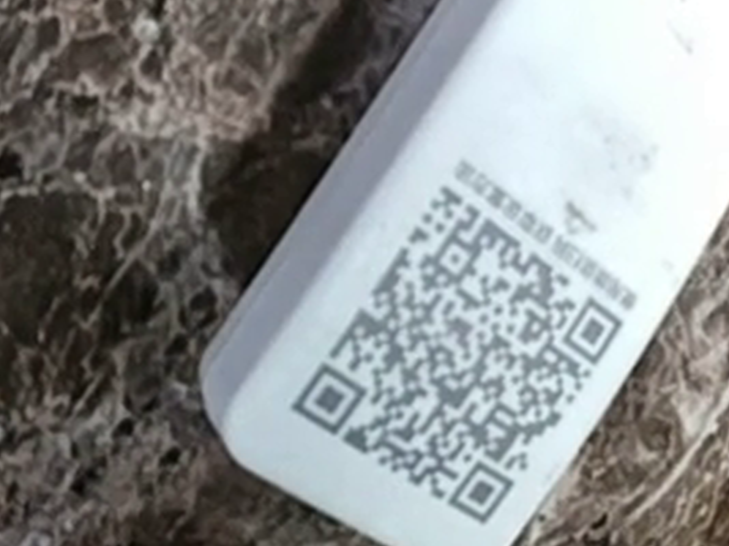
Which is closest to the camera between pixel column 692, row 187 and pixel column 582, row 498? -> Looks like pixel column 692, row 187.
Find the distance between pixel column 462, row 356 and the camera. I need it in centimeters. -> Somewhere near 9.0 centimeters.
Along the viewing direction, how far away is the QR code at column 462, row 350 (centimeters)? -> 9.0 centimeters from the camera.
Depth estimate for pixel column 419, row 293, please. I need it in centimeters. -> 8.7 centimeters from the camera.
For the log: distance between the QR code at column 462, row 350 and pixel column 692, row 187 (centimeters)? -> The distance is about 3.0 centimeters.
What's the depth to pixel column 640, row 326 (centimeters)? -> Pixel column 640, row 326 sits about 9.5 centimeters away.
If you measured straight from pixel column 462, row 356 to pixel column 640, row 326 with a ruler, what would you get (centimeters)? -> Estimated: 2.0 centimeters.
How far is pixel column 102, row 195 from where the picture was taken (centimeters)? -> It's 9.8 centimeters away.
